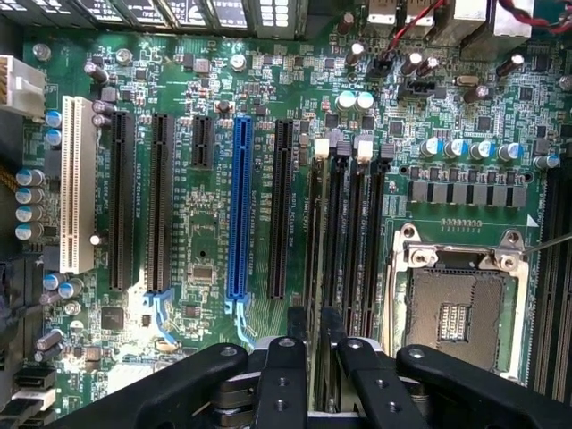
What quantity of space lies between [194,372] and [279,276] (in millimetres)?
90

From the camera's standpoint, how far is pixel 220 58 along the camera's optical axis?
6.96 inches

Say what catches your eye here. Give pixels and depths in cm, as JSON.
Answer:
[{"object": "ram", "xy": [317, 259], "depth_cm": 18.1}, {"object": "square silver processor socket", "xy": [460, 312], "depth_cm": 18.5}, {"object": "long blue socket", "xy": [239, 206], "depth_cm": 17.5}]

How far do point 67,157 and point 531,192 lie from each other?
233 millimetres

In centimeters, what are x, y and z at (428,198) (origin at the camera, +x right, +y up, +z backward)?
(7.3, 1.0, -17.9)

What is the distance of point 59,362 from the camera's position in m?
0.185

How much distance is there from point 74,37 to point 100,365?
170mm

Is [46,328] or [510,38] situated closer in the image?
[510,38]

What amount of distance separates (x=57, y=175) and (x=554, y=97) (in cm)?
25.7

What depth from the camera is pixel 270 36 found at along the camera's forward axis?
0.575 feet

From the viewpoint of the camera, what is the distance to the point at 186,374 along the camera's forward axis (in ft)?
0.292

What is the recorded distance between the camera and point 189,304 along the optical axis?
0.605ft

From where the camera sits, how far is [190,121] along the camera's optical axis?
0.178 m

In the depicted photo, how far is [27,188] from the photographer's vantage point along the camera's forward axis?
6.72 inches

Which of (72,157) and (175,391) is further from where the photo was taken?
(72,157)

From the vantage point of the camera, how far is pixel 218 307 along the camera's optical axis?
0.605ft

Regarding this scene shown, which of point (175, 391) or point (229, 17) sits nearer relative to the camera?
point (175, 391)

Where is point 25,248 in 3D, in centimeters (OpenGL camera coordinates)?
(-13.5, -1.5, -18.0)
